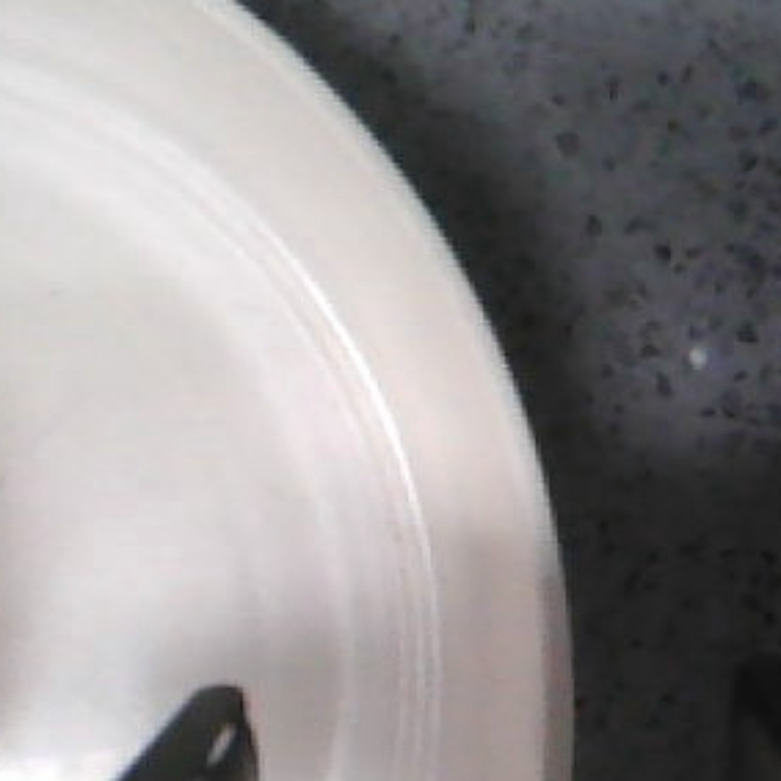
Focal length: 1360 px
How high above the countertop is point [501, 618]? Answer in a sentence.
Point [501, 618] is 2.0 centimetres above the countertop.
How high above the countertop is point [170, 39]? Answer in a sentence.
Measured up from the countertop, point [170, 39] is at 2.2 centimetres.
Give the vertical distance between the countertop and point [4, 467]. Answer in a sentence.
Relative to the countertop, the height of point [4, 467] is 0.0 centimetres.
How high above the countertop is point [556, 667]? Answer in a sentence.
Relative to the countertop, the height of point [556, 667] is 2.5 centimetres.
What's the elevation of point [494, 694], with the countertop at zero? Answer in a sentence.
Measured up from the countertop, point [494, 694] is at 1.8 centimetres.
